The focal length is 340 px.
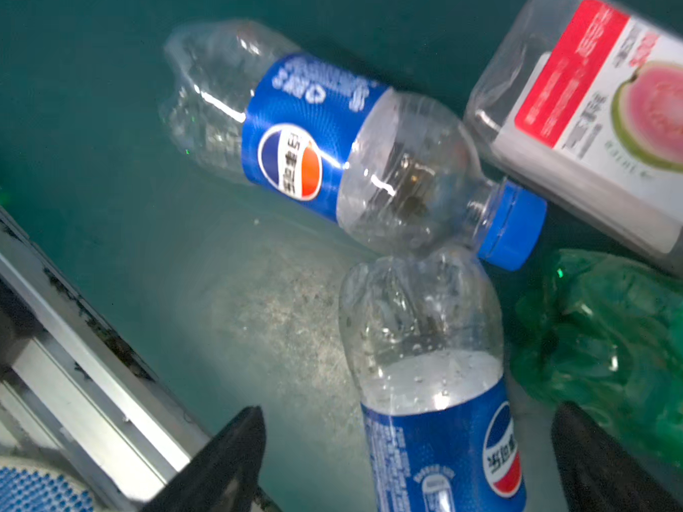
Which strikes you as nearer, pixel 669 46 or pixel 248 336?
pixel 669 46

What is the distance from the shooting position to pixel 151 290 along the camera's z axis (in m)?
0.21

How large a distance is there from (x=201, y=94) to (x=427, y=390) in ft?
0.45

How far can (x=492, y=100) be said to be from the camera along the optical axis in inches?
4.69

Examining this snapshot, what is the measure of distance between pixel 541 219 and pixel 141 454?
0.750 ft

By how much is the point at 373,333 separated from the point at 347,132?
0.222 ft

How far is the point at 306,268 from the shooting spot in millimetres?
183

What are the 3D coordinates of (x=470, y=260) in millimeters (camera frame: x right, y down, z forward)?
(49, 1, 120)

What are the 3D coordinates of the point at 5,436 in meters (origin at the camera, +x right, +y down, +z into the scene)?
(-0.177, 0.090, 0.226)

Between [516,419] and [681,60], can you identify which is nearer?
[681,60]

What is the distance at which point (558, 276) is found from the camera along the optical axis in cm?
12.1

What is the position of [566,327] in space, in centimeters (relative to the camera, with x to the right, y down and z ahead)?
(8.1, 2.4, 11.1)

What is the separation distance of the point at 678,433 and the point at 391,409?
93 mm

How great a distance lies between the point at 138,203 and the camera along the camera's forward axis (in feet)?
0.69

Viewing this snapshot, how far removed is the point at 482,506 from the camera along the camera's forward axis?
4.22 inches

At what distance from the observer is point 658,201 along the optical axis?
98 mm

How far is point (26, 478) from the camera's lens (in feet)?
0.70

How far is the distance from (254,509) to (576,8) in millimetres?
255

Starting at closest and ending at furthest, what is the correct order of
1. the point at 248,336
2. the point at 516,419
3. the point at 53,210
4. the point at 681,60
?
the point at 681,60
the point at 516,419
the point at 248,336
the point at 53,210

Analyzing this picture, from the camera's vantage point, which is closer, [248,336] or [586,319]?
[586,319]

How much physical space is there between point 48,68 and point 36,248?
0.333 ft

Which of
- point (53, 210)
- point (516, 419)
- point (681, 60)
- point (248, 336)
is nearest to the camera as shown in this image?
point (681, 60)

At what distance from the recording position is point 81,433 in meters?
0.22
